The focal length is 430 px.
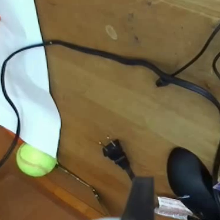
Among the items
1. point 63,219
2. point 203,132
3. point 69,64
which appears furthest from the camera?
point 63,219

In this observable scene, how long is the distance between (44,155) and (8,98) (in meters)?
0.110

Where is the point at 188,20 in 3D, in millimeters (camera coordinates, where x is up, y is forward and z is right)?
(80, 391, 71)

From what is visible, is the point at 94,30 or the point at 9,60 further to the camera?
the point at 9,60

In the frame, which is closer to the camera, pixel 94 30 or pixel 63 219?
pixel 94 30

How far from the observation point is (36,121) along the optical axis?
28.25 inches

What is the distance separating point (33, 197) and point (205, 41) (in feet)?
2.016

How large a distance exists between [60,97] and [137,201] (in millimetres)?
523

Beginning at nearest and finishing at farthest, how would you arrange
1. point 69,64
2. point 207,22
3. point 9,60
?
point 207,22 < point 69,64 < point 9,60

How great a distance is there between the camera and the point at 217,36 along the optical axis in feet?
1.228

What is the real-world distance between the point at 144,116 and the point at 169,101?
0.058 m

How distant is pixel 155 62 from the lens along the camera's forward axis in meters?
0.456

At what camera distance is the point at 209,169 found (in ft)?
1.593

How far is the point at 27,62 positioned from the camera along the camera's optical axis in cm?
64.1

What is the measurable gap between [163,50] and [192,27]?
52 mm

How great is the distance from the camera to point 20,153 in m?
0.747

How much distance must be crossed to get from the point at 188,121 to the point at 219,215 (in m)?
0.115

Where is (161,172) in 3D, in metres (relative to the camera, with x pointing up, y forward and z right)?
(-0.083, 0.567, 0.068)

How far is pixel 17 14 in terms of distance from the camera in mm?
596

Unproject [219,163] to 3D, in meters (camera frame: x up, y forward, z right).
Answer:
(-0.058, 0.462, 0.120)

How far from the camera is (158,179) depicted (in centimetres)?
58.2

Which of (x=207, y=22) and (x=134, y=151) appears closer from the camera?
(x=207, y=22)

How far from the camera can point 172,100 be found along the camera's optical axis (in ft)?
1.541
